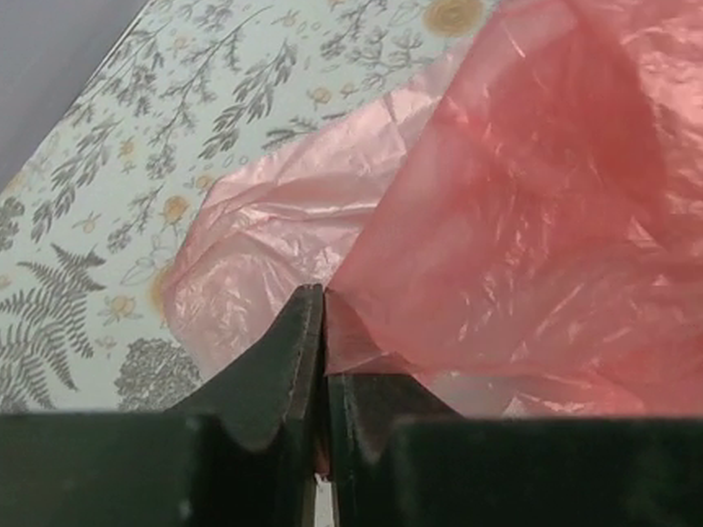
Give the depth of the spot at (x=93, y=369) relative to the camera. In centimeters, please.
approximately 40.3 cm

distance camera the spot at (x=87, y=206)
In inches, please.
approximately 17.7 in

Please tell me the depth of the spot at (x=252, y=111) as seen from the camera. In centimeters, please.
approximately 44.5 cm

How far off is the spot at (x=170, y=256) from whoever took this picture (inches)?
approximately 16.5 in

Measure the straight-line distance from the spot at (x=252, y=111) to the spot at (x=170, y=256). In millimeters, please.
approximately 117 mm

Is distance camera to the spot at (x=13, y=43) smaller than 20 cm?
no

